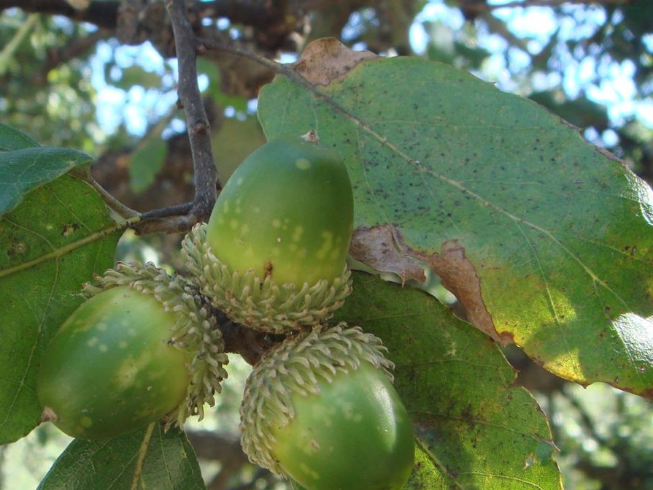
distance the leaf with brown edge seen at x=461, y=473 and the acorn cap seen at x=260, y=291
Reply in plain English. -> In the real scene, the leaf with brown edge seen at x=461, y=473 and the acorn cap seen at x=260, y=291 are separated by 4.1 cm, point to point.
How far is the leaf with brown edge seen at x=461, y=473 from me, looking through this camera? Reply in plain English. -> From the viewpoint of this photo, the leaf with brown edge seen at x=461, y=473 is 17.3 cm away.
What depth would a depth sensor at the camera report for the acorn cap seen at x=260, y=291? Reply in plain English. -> Along the camera's viewing axis, the acorn cap seen at x=260, y=291 is 15.6 cm out.
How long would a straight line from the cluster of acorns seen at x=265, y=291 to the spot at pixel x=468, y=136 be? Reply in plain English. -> distance from the cluster of acorns seen at x=265, y=291 to the spot at pixel x=468, y=136 is roughly 3.9 cm
